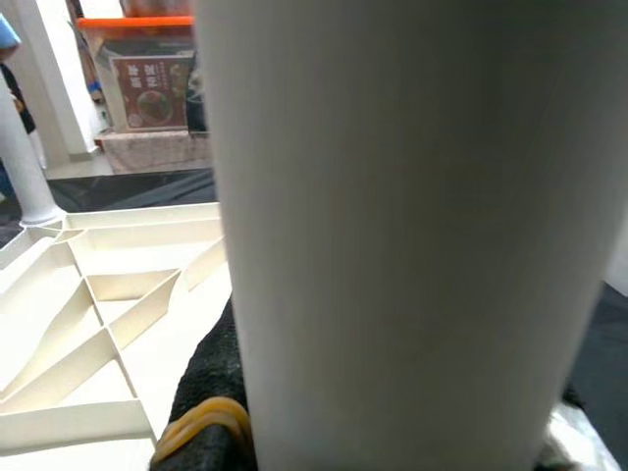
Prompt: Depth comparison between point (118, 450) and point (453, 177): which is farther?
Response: point (118, 450)

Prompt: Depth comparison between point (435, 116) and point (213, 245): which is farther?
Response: point (213, 245)

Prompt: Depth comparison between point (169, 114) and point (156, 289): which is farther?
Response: point (169, 114)

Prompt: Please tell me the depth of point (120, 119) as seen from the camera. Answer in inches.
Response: 40 in

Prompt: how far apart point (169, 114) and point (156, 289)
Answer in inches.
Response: 31 in

